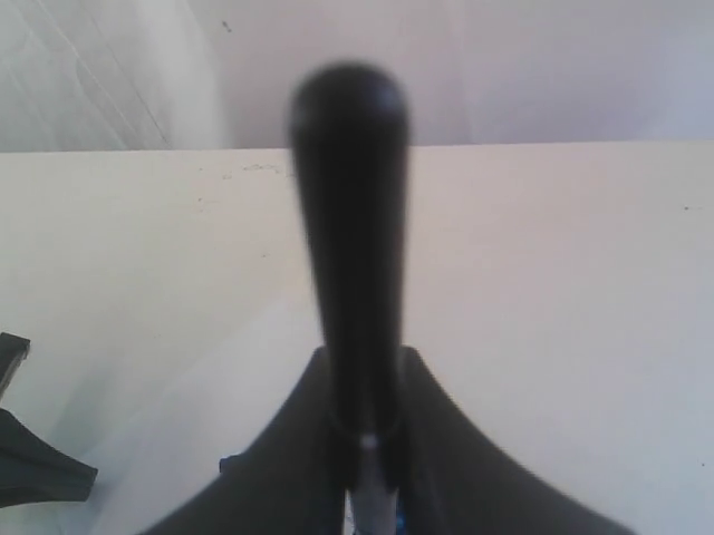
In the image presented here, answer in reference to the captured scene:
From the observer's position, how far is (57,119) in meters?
0.798

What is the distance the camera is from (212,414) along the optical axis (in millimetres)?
379

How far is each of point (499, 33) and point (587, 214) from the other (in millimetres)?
186

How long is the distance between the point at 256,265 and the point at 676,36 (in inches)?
15.18

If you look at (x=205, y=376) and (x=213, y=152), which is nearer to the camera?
(x=205, y=376)

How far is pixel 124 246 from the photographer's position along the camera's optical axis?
52.4 cm

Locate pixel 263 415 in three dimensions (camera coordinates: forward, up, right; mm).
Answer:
(368, -114, -61)

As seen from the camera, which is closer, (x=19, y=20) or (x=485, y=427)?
(x=485, y=427)

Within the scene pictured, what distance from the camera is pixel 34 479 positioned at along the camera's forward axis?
0.336m

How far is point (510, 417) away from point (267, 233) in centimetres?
25.6

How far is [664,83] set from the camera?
1.551 ft

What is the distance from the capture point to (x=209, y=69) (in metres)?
0.608

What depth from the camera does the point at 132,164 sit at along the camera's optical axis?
613mm

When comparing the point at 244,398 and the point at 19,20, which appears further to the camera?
the point at 19,20

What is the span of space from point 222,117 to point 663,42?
1.503 ft

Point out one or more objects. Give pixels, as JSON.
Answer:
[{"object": "brush", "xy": [348, 223]}]

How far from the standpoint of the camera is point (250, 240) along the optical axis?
483 millimetres

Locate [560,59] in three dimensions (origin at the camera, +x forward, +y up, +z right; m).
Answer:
(0.485, 0.162, 0.179)
